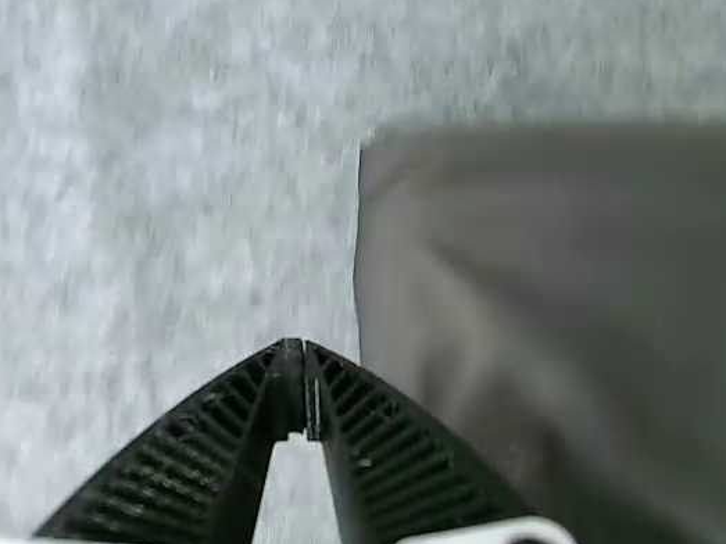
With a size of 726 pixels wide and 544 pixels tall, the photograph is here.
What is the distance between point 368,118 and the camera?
194 mm

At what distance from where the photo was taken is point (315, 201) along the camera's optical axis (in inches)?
7.89

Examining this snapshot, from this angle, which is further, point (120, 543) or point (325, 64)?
point (325, 64)

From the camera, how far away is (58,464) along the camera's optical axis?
0.225 meters

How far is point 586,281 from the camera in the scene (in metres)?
0.197

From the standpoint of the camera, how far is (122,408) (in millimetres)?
219

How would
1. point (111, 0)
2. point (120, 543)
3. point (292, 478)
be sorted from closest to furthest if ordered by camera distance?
point (120, 543), point (111, 0), point (292, 478)

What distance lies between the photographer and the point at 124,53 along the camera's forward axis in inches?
7.39

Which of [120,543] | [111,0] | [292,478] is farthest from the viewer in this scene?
[292,478]

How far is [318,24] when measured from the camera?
0.186m

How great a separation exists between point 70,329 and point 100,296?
0.017 meters

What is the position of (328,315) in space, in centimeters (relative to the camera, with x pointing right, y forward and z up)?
(-1.2, 21.0, -1.5)

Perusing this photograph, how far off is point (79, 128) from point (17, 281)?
0.056 m

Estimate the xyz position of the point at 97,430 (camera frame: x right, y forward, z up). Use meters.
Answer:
(-0.094, 0.221, -0.056)

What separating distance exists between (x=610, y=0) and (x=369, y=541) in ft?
0.554

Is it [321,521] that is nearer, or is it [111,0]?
[111,0]

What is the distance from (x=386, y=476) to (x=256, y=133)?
0.131m

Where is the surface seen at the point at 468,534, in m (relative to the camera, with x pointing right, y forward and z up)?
(0.013, 0.078, -0.032)

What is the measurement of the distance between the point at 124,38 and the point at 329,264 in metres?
0.094

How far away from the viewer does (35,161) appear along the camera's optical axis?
0.195 m

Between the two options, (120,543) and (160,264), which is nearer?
(120,543)

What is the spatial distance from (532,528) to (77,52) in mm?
181

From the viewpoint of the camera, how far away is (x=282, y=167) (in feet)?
0.648
